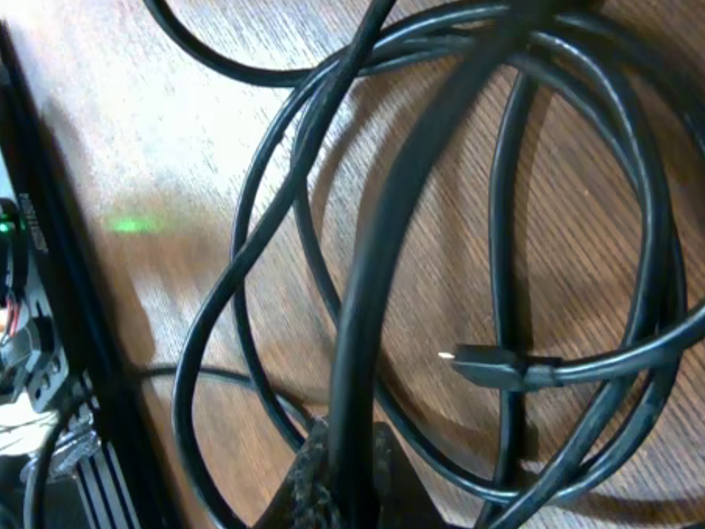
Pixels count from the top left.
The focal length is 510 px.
Prompt: Who's closer to the camera, pixel <3, 303> or pixel <598, 330>?
Response: Pixel <598, 330>

Prompt: Who's closer to the camera, pixel <103, 415> or pixel <551, 394>?
Response: Pixel <551, 394>

Prompt: Who's closer to the camera, pixel <676, 89> or pixel <147, 378>?
Response: Pixel <676, 89>

Prompt: Give me the range from the camera to pixel <109, 216>.
Response: Approximately 0.300 m

Prompt: Distance between pixel <3, 303> and pixel <676, 89> please
Response: Approximately 0.346 m

Prompt: Q: distance between pixel <109, 216> and pixel <551, 394>?
Response: Approximately 0.263 m

